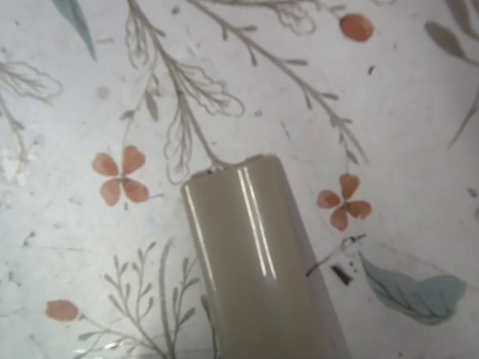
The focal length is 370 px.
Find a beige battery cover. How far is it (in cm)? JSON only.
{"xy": [260, 287], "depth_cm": 8.8}
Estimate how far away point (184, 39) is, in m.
0.087
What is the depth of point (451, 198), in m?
0.092
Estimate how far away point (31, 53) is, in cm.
8.8
